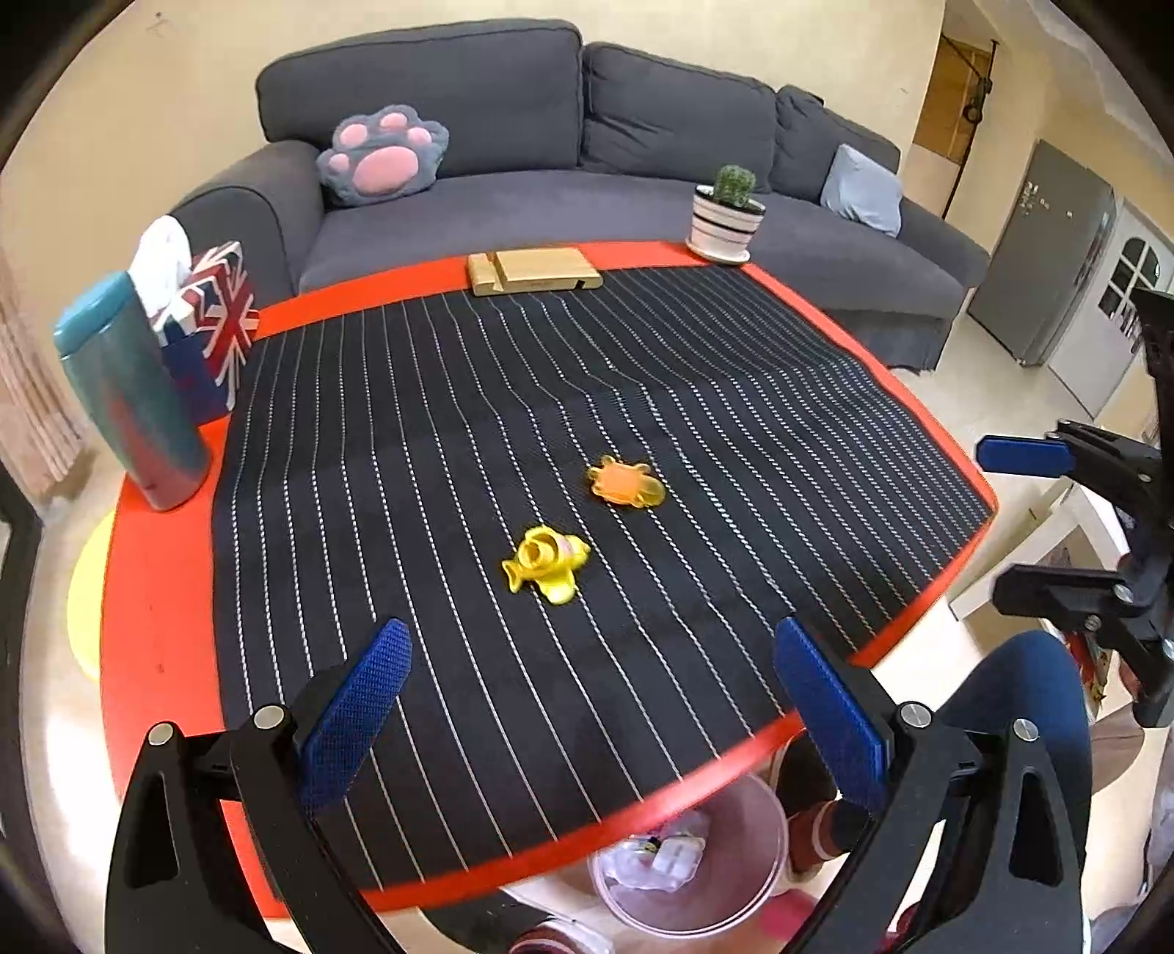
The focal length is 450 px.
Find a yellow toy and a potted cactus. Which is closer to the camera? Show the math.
Yellow toy: at (548, 558), depth ~ 20.1 cm
Potted cactus: at (727, 216), depth ~ 45.5 cm
Depths: 20.1 < 45.5
Closer to the camera: yellow toy
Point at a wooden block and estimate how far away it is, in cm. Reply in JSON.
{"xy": [519, 269], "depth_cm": 40.0}
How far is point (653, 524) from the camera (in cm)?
25.1
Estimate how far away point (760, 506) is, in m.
0.268
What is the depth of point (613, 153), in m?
0.928
